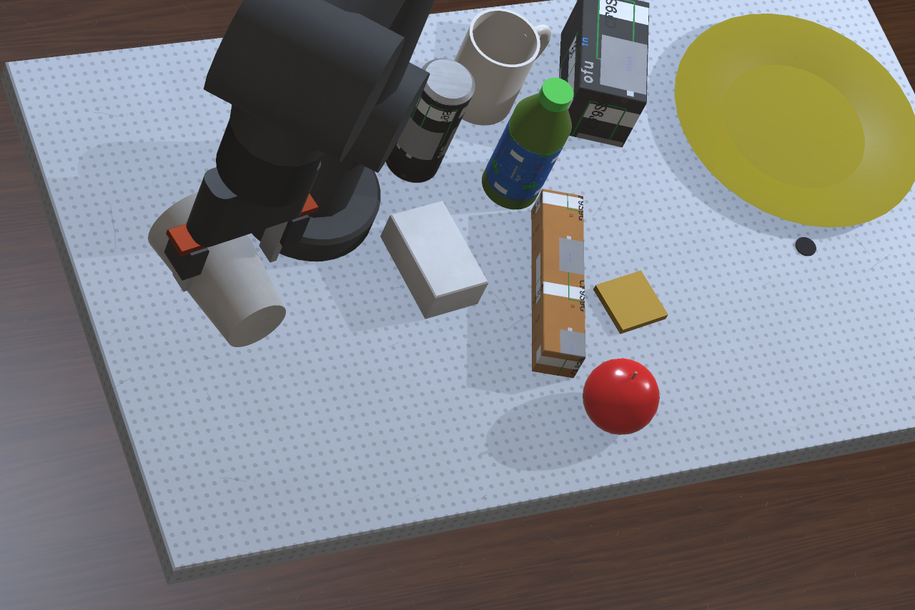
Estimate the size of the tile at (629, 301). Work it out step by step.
Actual size: about 5.3 cm
Endpoints: (616, 278), (644, 325)
Size in pixels = sqrt((644 - 616)^2 + (325 - 278)^2) = 55 px
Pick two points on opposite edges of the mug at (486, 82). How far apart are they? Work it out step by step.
Actual size: about 11.6 cm
Endpoints: (469, 122), (518, 13)
Size in pixels = sqrt((518 - 469)^2 + (122 - 13)^2) = 120 px
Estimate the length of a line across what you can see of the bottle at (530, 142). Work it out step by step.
Actual size: about 5.5 cm
Endpoints: (504, 129), (557, 155)
Size in pixels = sqrt((557 - 504)^2 + (155 - 129)^2) = 59 px
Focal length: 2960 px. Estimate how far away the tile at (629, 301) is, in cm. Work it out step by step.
Distance = focal length * actual size / size in pixels = 2960 * 5.3 / 55 = 285.2 cm
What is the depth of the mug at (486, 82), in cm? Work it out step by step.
Distance = focal length * actual size / size in pixels = 2960 * 11.6 / 120 = 286.1 cm
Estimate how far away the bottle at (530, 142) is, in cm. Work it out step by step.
Distance = focal length * actual size / size in pixels = 2960 * 5.5 / 59 = 275.9 cm
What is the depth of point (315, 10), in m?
2.080
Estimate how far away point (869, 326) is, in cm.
286.5
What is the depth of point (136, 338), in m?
2.624
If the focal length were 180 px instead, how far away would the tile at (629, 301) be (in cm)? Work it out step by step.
Distance = focal length * actual size / size in pixels = 180 * 5.3 / 55 = 17.3 cm
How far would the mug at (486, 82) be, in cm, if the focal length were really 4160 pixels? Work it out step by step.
Distance = focal length * actual size / size in pixels = 4160 * 11.6 / 120 = 402.1 cm
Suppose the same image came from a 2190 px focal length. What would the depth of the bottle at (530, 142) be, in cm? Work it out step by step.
Distance = focal length * actual size / size in pixels = 2190 * 5.5 / 59 = 204.2 cm
